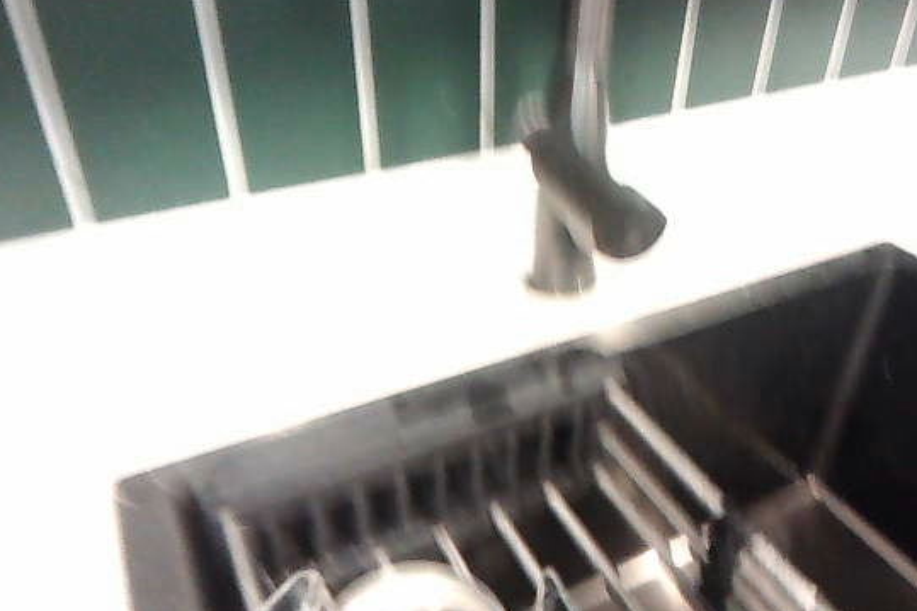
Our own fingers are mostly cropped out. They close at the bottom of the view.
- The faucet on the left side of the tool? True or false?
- False.
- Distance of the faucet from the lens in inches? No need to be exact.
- 14 inches.
